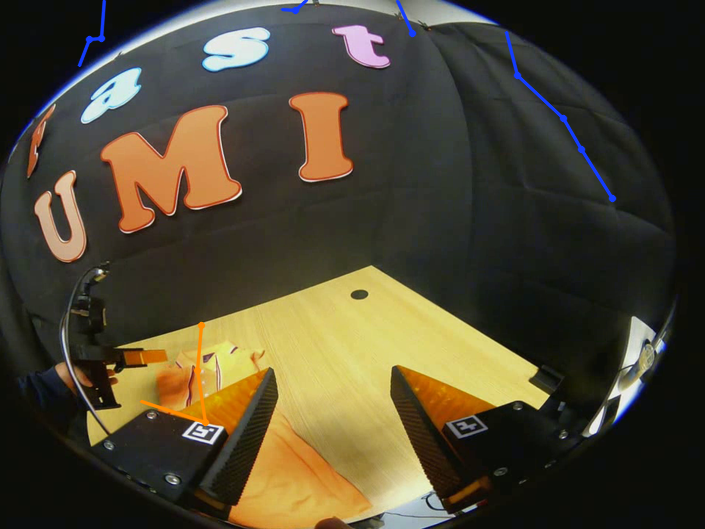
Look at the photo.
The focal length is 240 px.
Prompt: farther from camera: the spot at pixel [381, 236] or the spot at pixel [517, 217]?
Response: spot at pixel [381, 236]

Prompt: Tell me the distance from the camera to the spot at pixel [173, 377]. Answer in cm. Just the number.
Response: 39.0

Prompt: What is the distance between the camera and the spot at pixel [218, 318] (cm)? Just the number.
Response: 65.4

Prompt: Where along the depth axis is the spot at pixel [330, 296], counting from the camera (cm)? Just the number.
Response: 73.2

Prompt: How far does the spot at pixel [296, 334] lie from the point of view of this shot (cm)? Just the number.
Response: 56.8

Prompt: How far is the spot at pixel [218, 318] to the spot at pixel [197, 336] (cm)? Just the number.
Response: 10.5

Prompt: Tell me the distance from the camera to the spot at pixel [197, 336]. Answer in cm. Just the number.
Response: 56.5

